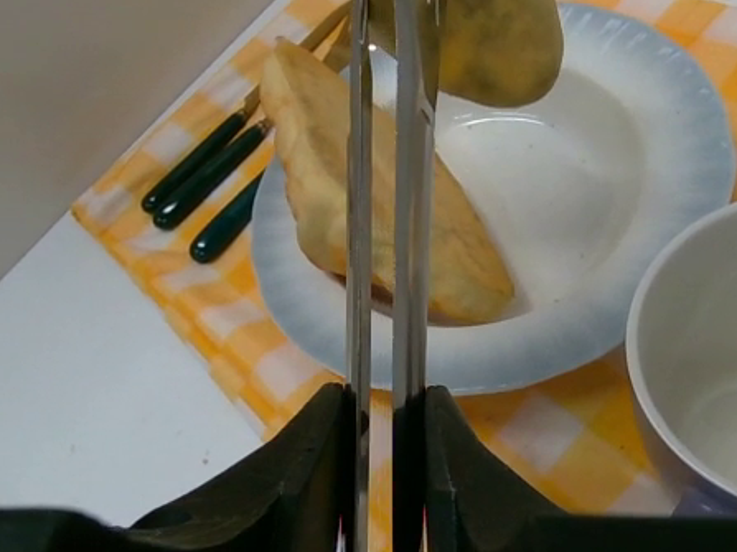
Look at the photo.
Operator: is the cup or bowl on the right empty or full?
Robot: it looks empty
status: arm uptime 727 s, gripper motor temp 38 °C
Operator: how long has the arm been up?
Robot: 727 s
Operator: how far forward along the gripper's pointing direction is the white plate at pixel (594,210) relative to the finger tips
Robot: 136 millimetres
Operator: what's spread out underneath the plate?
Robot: it's a yellow and white checked cloth.
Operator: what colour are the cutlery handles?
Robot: dark green
